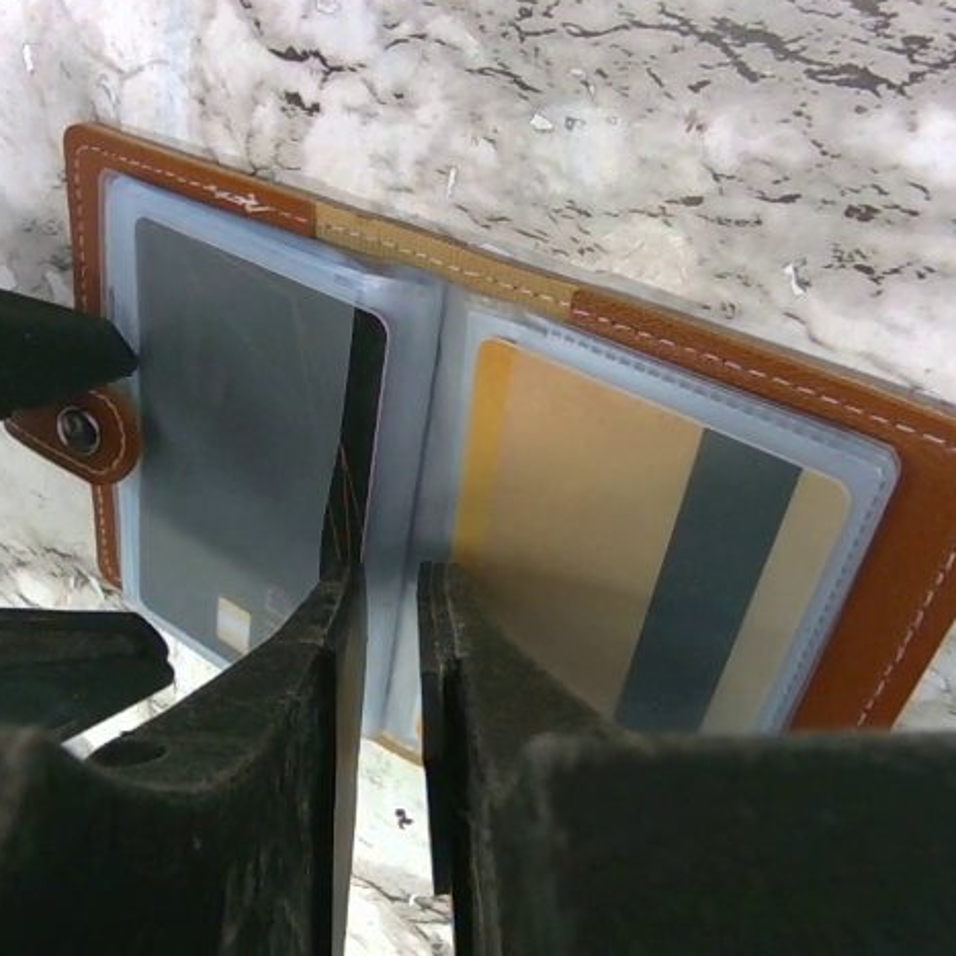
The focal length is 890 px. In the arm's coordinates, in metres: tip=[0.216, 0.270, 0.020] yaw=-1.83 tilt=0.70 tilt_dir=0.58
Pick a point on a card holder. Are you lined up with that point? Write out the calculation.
Card holder: at (946, 500)
Where the gripper would land, going straight down: (428, 555)
Gap right in the image ≈ 0.075 m
Gap up in the image ≈ 0.033 m
Image right, in the arm's axes = (cos(yaw), sin(yaw)) = (cos(-1.83), sin(-1.83)) = (-0.256, -0.967)
Image up, in the arm's axes = (-sin(yaw), cos(yaw)) = (0.967, -0.256)
Move = gap right × image right + gap up × image up = 0.075 × (-0.256, -0.967) + 0.033 × (0.967, -0.256) = (0.013, -0.081) m
Target = tip + move = (0.216, 0.270) + (0.013, -0.081) = (0.229, 0.189) m
Distance to move = √(0.013² + (-0.081)²) = 0.082 m
Lined up (within 0.02 m)? 0.082 ≥ 0.02, so no
